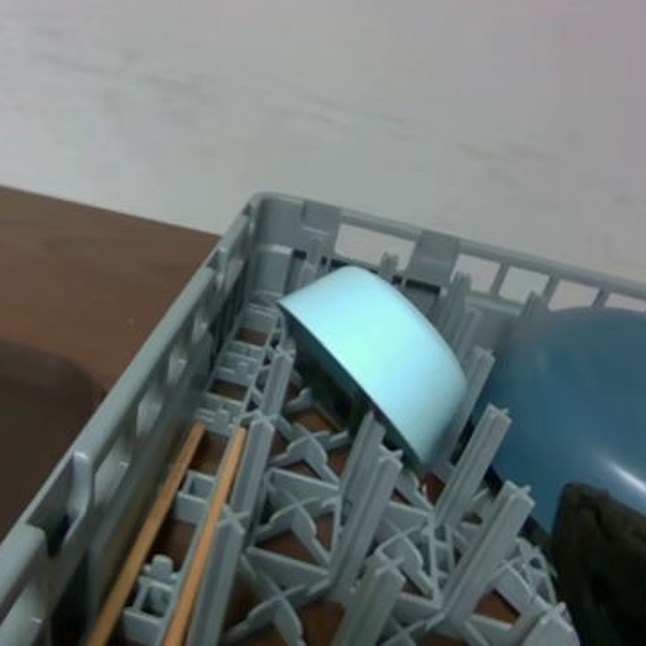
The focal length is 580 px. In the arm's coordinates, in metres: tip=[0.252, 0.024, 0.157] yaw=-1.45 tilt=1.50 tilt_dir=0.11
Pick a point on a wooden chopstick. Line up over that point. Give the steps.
Wooden chopstick: pixel (130, 573)
Going straight down, the gripper lands: below the image
Error right in the image ≈ -0.032 m
Error up in the image ≈ 0.098 m
Image right, in the arm's axes = (cos(yaw), sin(yaw)) = (cos(-1.45), sin(-1.45)) = (0.121, -0.993)
Image up, in the arm's axes = (-sin(yaw), cos(yaw)) = (0.993, 0.121)
Move = error right · image right + error up · image up = -0.032 · (0.121, -0.993) + 0.098 · (0.993, 0.121) = (0.093, 0.044) m
Goal = tip + move = (0.252, 0.024) + (0.093, 0.044) = (0.345, 0.068) m
Length of the move = √(0.093² + 0.044²) = 0.103 m
Lined up before the move (within 0.02 m)? 0.103 ≥ 0.02, so no
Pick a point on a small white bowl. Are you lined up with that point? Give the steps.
Small white bowl: pixel (361, 329)
Going straight down, the gripper lands: below the image
Error right in the image ≈ 0.058 m
Error up in the image ≈ 0.177 m
Image right, in the arm's axes = (cos(yaw), sin(yaw)) = (cos(-1.45), sin(-1.45)) = (0.121, -0.993)
Image up, in the arm's axes = (-sin(yaw), cos(yaw)) = (0.993, 0.121)
Move = error right · image right + error up · image up = 0.058 · (0.121, -0.993) + 0.177 · (0.993, 0.121) = (0.183, -0.036) m
Goal = tip + move = (0.252, 0.024) + (0.183, -0.036) = (0.435, -0.012) m
Length of the move = √(0.183² + (-0.036)²) = 0.187 m
Lined up (within 0.02 m)? 0.187 ≥ 0.02, so no
